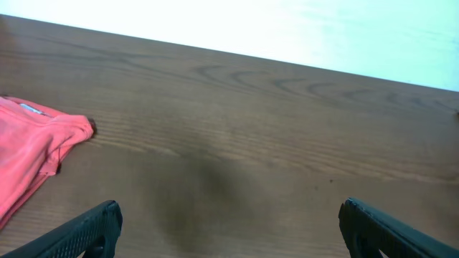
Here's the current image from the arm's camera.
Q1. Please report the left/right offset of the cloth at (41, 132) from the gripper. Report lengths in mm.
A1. 294 millimeters left

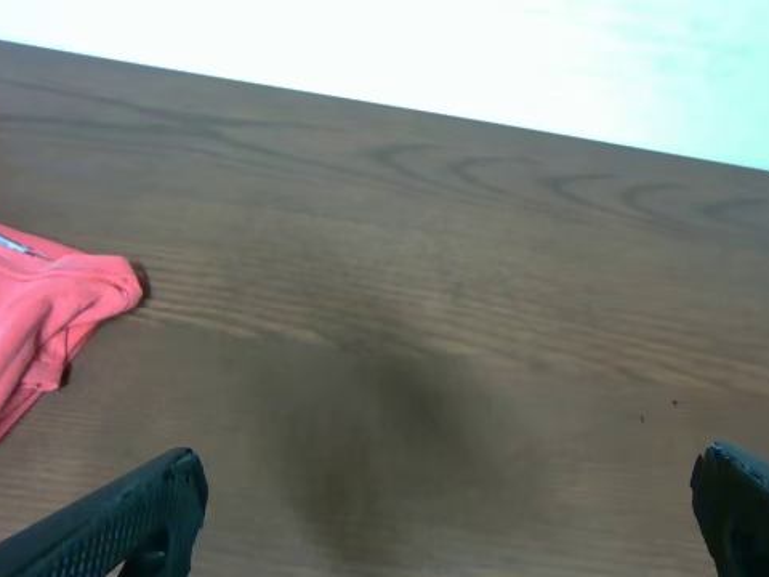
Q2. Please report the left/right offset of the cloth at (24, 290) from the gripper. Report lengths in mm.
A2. 298 millimeters left

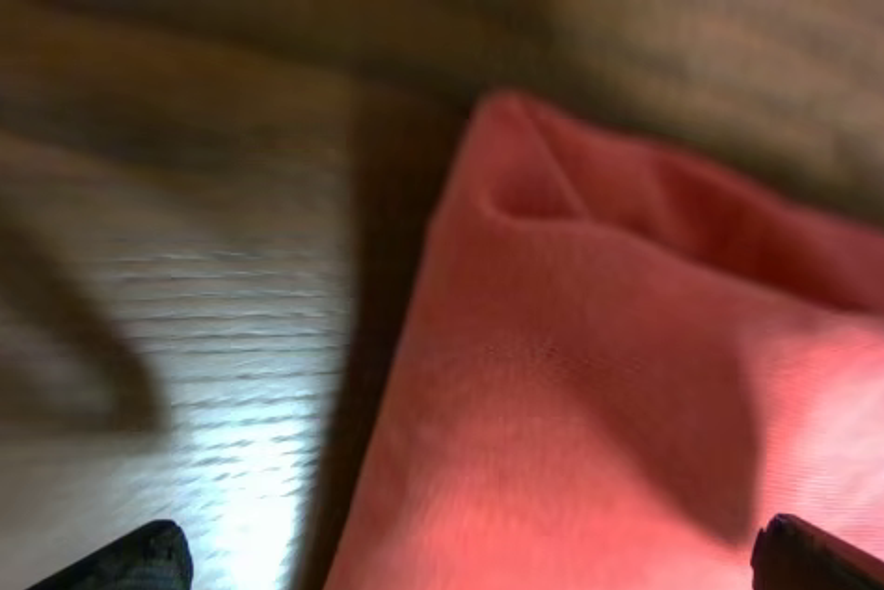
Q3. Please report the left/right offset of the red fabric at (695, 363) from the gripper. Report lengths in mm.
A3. 43 millimeters right

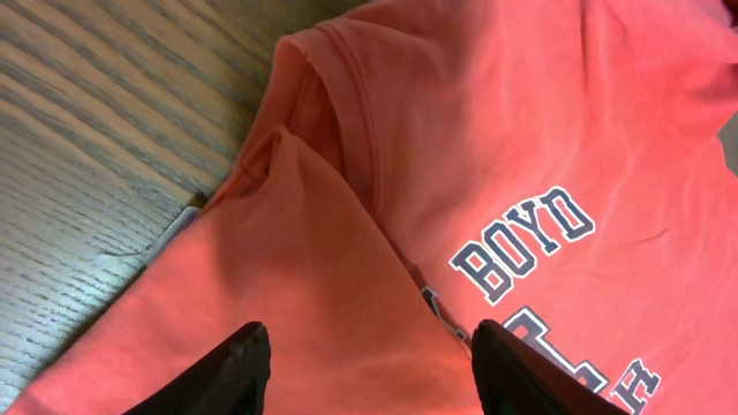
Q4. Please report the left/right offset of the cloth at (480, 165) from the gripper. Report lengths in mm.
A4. 61 millimeters right

